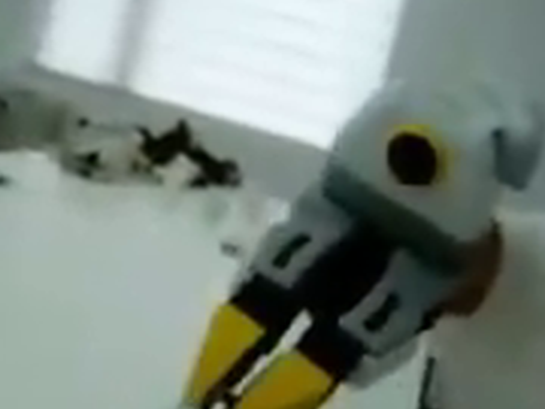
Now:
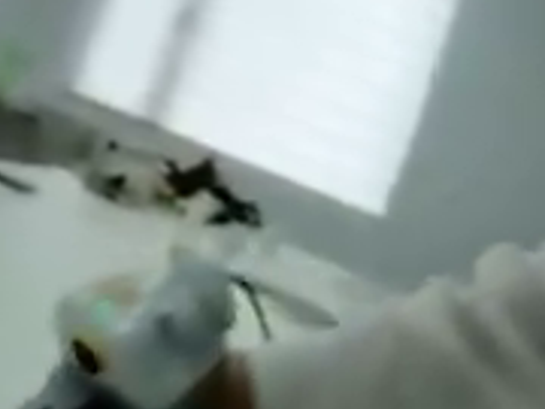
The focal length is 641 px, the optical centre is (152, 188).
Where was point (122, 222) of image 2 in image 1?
[101, 202]
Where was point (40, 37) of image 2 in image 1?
[0, 17]
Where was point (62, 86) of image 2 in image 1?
[26, 61]
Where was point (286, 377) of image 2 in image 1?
moved
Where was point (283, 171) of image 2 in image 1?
[257, 123]
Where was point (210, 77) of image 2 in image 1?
[174, 36]
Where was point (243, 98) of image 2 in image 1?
[210, 55]
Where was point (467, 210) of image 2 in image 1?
hidden
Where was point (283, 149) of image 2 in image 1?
[256, 102]
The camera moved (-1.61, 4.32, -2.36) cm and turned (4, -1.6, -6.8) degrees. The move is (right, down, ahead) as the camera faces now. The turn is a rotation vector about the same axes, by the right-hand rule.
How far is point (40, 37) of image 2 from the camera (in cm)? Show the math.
Match in image 1: (0, 17)
Lens distortion: too large to triangulate
Estimated depth ≈ 305.7 cm
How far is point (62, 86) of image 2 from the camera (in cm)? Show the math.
Match in image 1: (26, 61)
Lens distortion: small
With the camera's turn undone = (26, 61) rotated by (-4, 1.6, 6.8) degrees = (59, 95)
Parallax in y = 95 - 86 = 9 px, too small to triangulate
Estimated depth ≈ 298.4 cm
